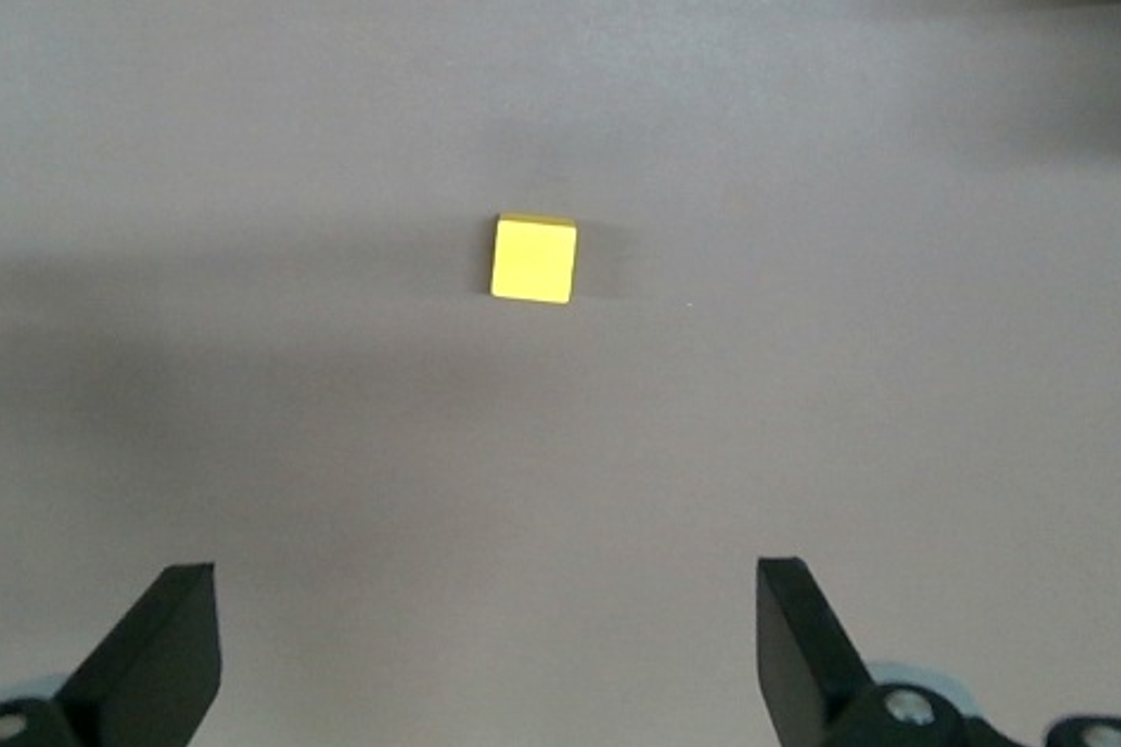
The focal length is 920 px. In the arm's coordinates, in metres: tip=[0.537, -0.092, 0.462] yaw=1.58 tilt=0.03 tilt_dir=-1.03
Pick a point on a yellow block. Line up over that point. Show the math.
Yellow block: pixel (534, 245)
Going straight down, the gripper lands at: (540, 252)
Error right in the image ~ -0.003 m
Error up in the image ~ 0.005 m
Image right, in the arm's axes = (cos(yaw), sin(yaw)) = (cos(1.58), sin(1.58)) = (-0.009, 1.000)
Image up, in the arm's axes = (-sin(yaw), cos(yaw)) = (-1.000, -0.009)
Move = error right * image right + error up * image up = -0.003 * (-0.009, 1.000) + 0.005 * (-1.000, -0.009) = (-0.005, -0.003) m
Target = tip + move = (0.537, -0.092) + (-0.005, -0.003) = (0.532, -0.095) m
Distance to move = sqrt((-0.005)**2 + (-0.003)**2) = 0.006 m
Lined up to begin with (within 0.02 m)? 0.006 < 0.02, so yes
